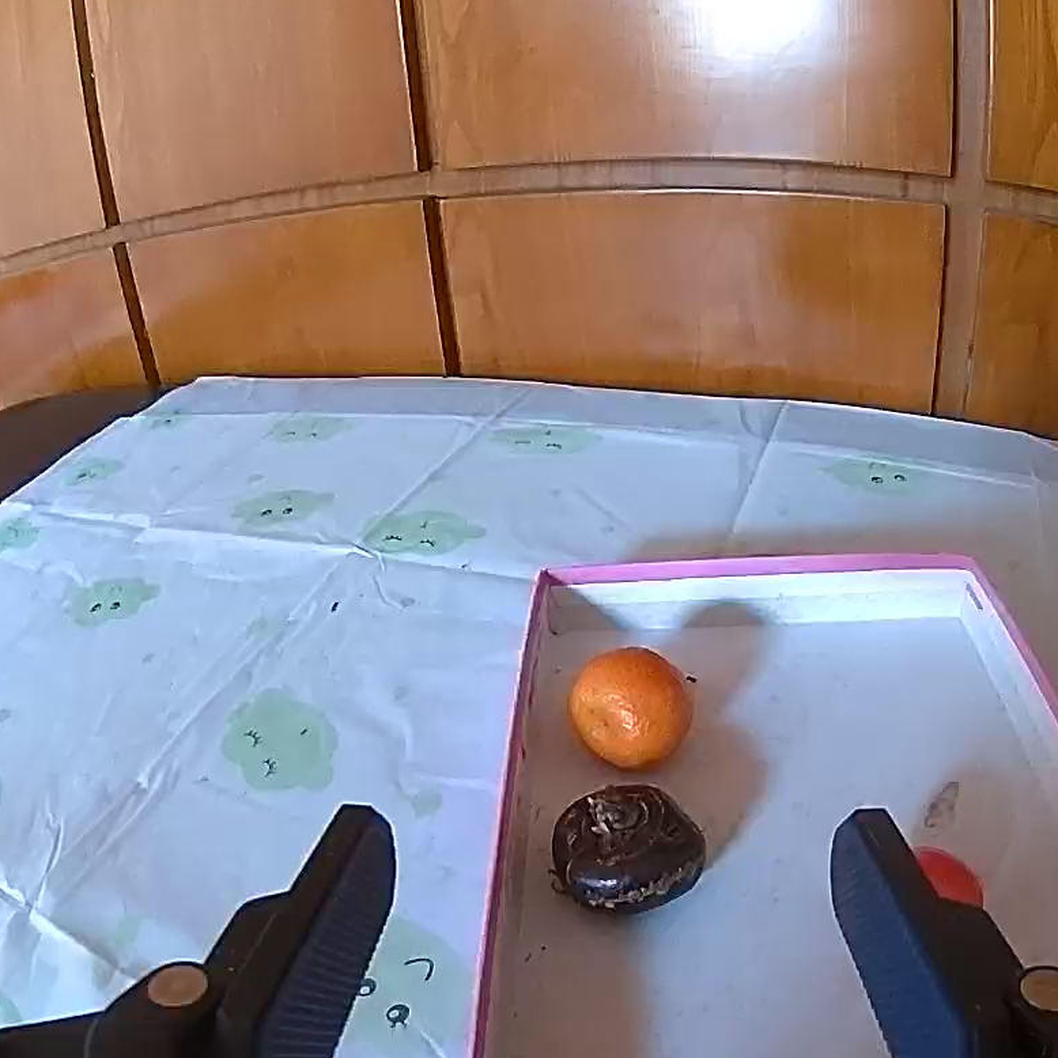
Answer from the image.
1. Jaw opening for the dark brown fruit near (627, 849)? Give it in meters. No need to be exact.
0.04
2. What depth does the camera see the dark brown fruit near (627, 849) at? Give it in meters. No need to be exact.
0.23
